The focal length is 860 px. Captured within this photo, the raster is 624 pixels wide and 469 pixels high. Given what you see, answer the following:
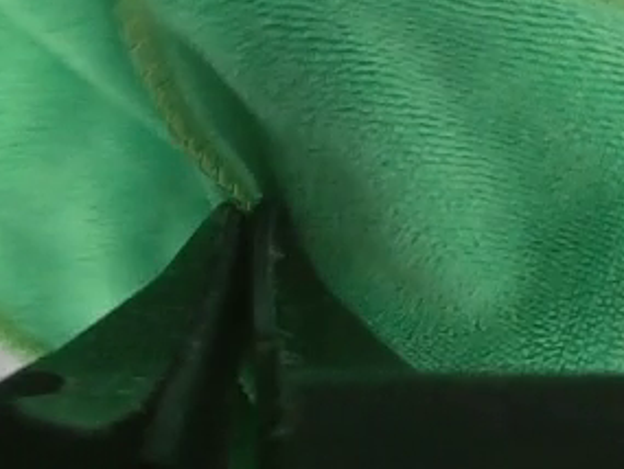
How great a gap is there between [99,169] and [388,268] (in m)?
0.056

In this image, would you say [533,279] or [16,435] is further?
[533,279]

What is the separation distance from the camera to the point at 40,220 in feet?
0.530

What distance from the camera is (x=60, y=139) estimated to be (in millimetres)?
152

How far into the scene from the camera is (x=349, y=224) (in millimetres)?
149

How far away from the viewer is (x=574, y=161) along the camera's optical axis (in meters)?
0.150

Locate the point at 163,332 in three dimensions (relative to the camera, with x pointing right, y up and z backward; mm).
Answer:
(-16, -10, -92)

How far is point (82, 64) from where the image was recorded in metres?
0.142

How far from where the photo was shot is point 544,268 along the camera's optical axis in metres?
0.161

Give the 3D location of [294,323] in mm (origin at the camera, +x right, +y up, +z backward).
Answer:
(-2, -9, -96)

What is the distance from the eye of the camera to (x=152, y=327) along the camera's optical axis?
9.4cm

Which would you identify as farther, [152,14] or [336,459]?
[152,14]

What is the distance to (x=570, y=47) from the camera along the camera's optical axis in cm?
13.9

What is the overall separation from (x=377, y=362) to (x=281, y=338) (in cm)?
1.1

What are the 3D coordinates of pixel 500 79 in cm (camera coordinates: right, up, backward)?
(3.1, 2.6, -14.1)

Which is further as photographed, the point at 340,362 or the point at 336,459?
the point at 340,362

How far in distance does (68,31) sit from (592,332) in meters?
0.109

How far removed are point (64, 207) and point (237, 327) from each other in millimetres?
78

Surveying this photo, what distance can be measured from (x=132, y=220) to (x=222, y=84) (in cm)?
4.0

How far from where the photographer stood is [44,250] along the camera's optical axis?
0.166 metres

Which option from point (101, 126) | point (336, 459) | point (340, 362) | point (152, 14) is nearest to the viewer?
point (336, 459)

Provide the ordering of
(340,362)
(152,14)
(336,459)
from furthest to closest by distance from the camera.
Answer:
1. (152,14)
2. (340,362)
3. (336,459)

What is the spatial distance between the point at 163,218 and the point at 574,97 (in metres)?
0.078
